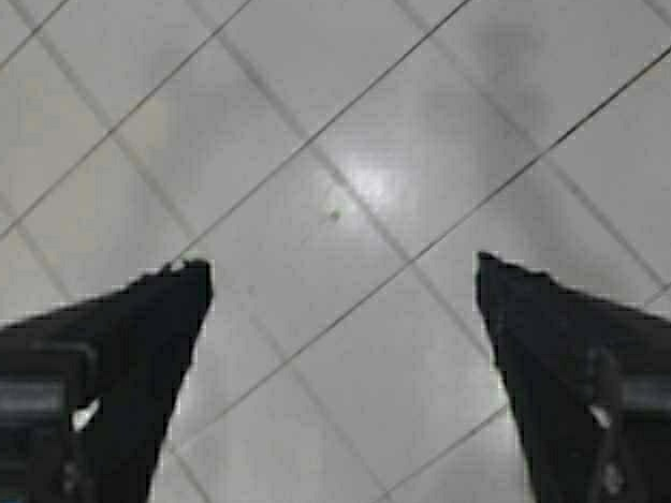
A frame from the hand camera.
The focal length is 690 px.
[request] Range to the spot at (222, 420)?
[reply] 120.7 centimeters
[request] What's the length of the vector from the spot at (433, 477) to the spot at (273, 207)?
[reply] 52.0 centimeters
[request] Tell me the distance from the viewpoint to the spot at (273, 207).
[reply] 119.7 centimeters
